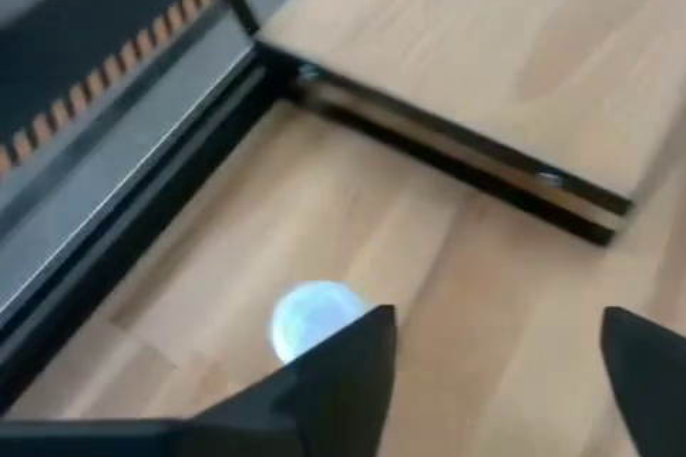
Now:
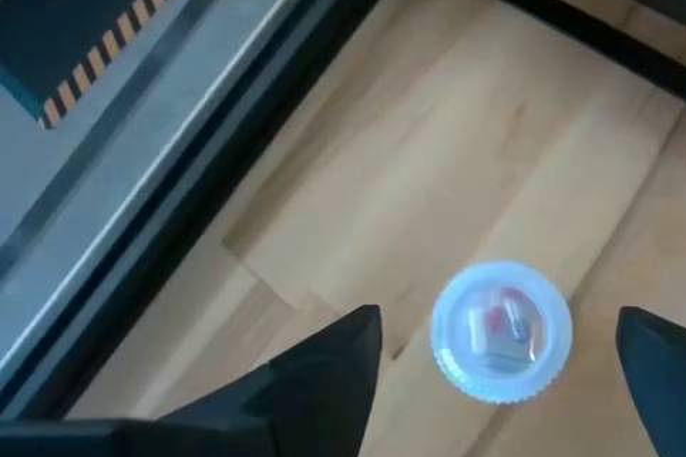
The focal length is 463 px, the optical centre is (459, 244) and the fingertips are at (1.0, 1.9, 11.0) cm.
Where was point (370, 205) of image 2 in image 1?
[243, 277]
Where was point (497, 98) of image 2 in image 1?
[339, 193]
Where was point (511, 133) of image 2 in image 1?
[349, 216]
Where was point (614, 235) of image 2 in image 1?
[427, 280]
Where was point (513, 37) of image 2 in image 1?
[352, 148]
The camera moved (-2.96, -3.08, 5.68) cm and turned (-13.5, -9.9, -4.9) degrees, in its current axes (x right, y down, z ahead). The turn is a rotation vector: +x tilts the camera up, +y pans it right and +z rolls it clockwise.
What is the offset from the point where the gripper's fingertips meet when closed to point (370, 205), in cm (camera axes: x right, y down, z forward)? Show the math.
In image 1: (243, 277)
Lens distortion: small
Without the rotation = (243, 277) rotated by (13.5, 9.9, 4.9) degrees = (334, 154)
Disparity in y = 154 - 205 = -51 px
Pixels from centre = 154 - 244 = -90 px
Depth = (focal length * move down - pixels from centre * move ahead) / disparity = (463 * (-3.08) - (-90) * 5.68) / (-51) = (-1426.04 - (-511.2)) / (-51) = -914.84 / (-51) = 17.9 cm
Right of the camera = (x - centre x) * depth / focal length = (370 - 459) * 17.9 / 463 = -3.4 cm
Down from the camera = (y - centre y) * depth / focal length = (205 - 244) * 17.9 / 463 = -1.5 cm
From the fingertips = (right, down, depth) - fingertips = (-3.4, -1.5, 17.9) - (1.0, 1.9, 11.0) = (-4.4, -3.4, 6.9) cm
Is that point where the fingertips would close? no
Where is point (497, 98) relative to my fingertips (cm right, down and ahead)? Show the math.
In image 1: (339, 193)
Lens distortion: small
Without the rotation = (339, 193) rotated by (13.5, 9.9, 4.9) degrees = (427, 73)
Disparity in x = 427 - 497 = -70 px
Pixels from centre = 427 - 459 = -32 px
Depth = (focal length * move right - pixels from centre * move ahead) / disparity = (463 * (-2.96) - (-32) * 5.68) / (-70) = (-1370.48 - (-181.76)) / (-70) = -1188.72 / (-70) = 17.0 cm
Right of the camera = (x - centre x) * depth / focal length = (497 - 459) * 17.0 / 463 = 1.4 cm
Down from the camera = (y - centre y) * depth / focal length = (98 - 244) * 17.0 / 463 = -5.4 cm
From the fingertips = (right, down, depth) - fingertips = (1.4, -5.4, 17.0) - (1.0, 1.9, 11.0) = (0.4, -7.3, 6.0) cm
Is that point where the fingertips would close? no
